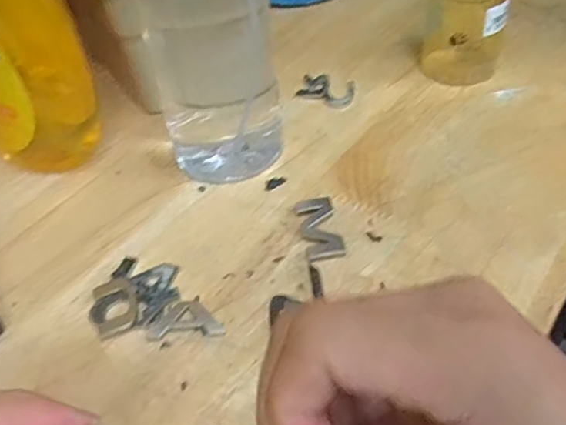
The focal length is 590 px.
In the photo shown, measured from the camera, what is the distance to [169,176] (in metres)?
0.354

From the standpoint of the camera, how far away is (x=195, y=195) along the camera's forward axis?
33.9 cm

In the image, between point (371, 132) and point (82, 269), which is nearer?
point (82, 269)

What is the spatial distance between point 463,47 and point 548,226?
0.141m

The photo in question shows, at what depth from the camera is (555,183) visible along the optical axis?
32.0 centimetres

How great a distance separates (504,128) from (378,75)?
0.100m

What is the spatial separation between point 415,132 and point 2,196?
25.2 cm

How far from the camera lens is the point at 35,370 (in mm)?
260

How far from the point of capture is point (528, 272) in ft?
0.906

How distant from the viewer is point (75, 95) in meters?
0.367

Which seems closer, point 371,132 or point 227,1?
point 227,1

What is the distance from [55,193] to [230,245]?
12.1 centimetres

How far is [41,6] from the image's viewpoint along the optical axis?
34.5 cm

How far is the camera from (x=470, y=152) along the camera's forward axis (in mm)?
342

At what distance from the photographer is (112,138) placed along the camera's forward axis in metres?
0.385

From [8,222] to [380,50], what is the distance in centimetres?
28.1

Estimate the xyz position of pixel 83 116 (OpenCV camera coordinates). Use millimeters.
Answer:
(-126, -60, 372)

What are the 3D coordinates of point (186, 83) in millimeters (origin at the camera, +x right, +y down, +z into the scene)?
(-50, -67, 309)

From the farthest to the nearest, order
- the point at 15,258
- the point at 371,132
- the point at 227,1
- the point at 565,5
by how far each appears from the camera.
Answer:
the point at 565,5 > the point at 371,132 > the point at 15,258 > the point at 227,1

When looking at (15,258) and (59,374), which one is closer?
(59,374)

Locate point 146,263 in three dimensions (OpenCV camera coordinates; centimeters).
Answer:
(-7.0, 2.6, 30.1)

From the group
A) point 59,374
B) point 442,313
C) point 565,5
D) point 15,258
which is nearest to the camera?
point 442,313

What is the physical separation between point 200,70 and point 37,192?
131 mm
